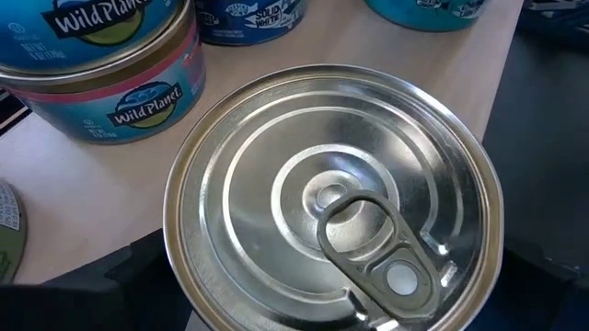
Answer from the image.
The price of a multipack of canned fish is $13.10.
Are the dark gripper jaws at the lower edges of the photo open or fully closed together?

They are open, with a large round can between them.

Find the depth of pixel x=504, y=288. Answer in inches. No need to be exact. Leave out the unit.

3

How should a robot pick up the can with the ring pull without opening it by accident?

It should grip the can firmly by its sides and avoid pulling on the ring tab.

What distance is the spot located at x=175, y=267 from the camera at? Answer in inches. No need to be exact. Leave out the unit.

3

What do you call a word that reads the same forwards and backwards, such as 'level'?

A palindrome

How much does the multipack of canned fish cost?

$13.10

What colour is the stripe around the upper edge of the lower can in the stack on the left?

The stripe is pink.

